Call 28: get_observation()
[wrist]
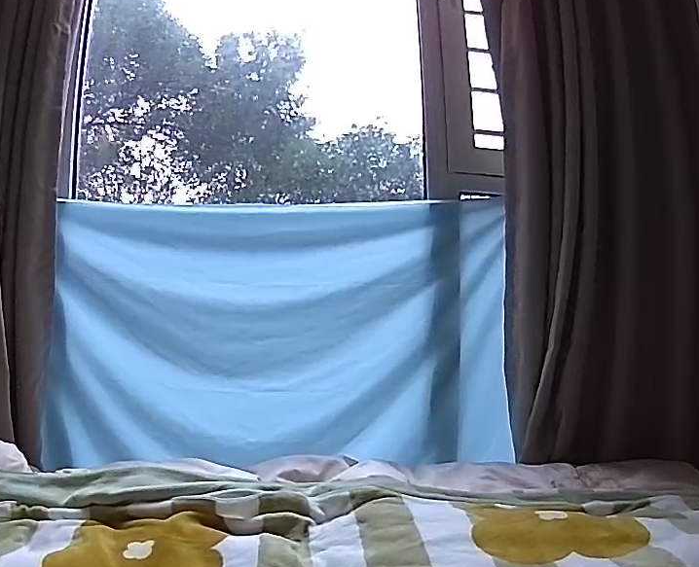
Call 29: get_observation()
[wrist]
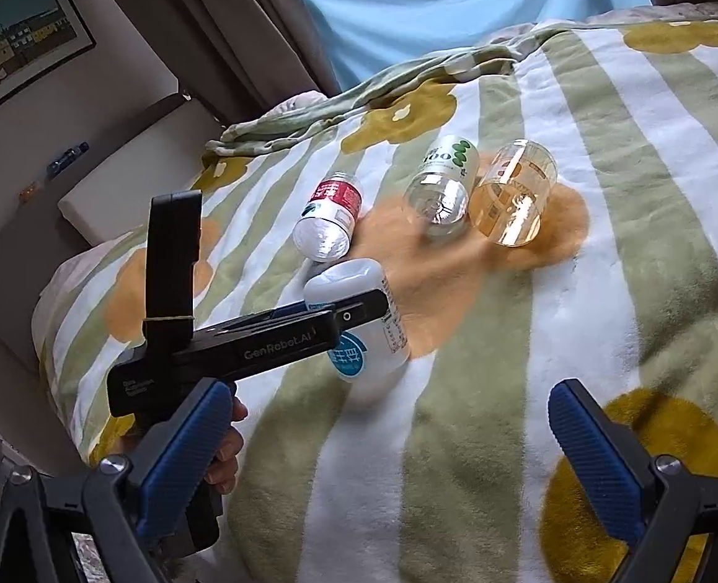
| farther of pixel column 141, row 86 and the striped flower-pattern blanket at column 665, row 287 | pixel column 141, row 86 |
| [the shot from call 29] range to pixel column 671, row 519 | 4 cm |
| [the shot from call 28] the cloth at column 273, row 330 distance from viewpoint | 134 cm |
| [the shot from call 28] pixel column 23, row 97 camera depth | 113 cm |
